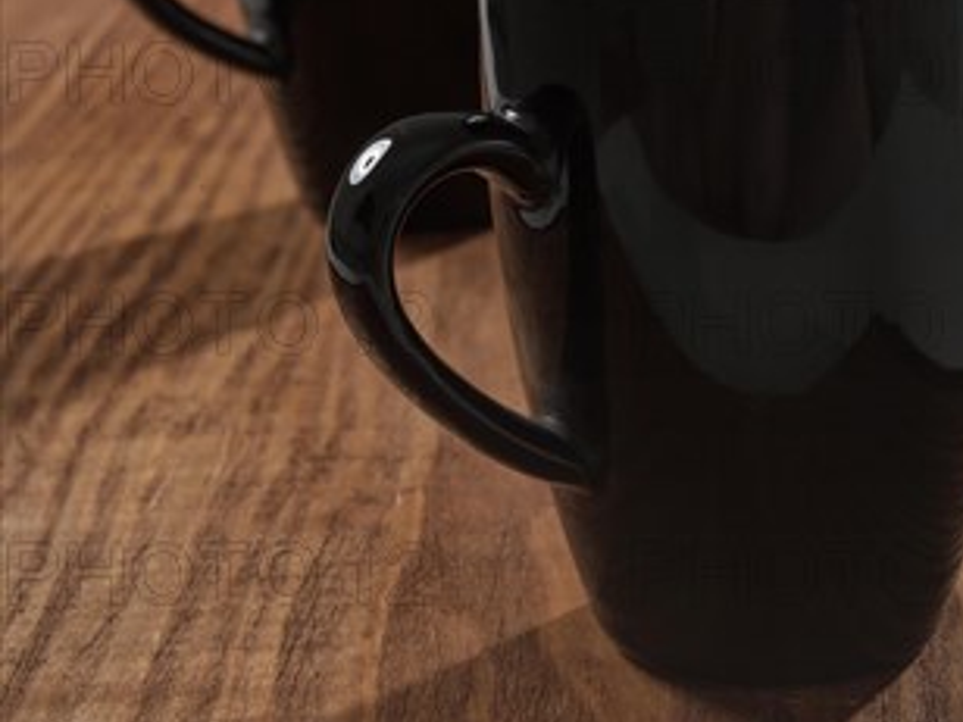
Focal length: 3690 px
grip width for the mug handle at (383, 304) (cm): 3.7
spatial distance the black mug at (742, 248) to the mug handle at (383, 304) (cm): 5.7
